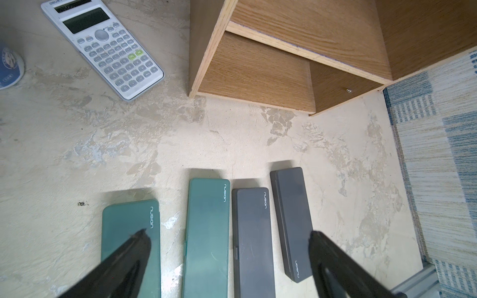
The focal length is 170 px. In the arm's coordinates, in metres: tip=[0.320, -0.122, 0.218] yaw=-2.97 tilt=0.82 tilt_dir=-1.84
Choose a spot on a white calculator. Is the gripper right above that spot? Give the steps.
White calculator: at (103, 49)
Where the gripper would land: (180, 208)
Offset right in the image ≈ -0.132 m
Offset up in the image ≈ 0.223 m
Image right, in the arm's axes = (cos(yaw), sin(yaw)) = (cos(-2.97), sin(-2.97)) = (-0.985, -0.171)
Image up, in the arm's axes = (-sin(yaw), cos(yaw)) = (0.171, -0.985)
Move = offset right * image right + offset up * image up = -0.132 * (-0.985, -0.171) + 0.223 * (0.171, -0.985) = (0.168, -0.197) m
Goal = tip + move = (0.320, -0.122) + (0.168, -0.197) = (0.488, -0.319) m
Length of the move = sqrt(0.168^2 + (-0.197)^2) = 0.259 m
Lined up (within 0.02 m)? 0.259 >= 0.02, so no
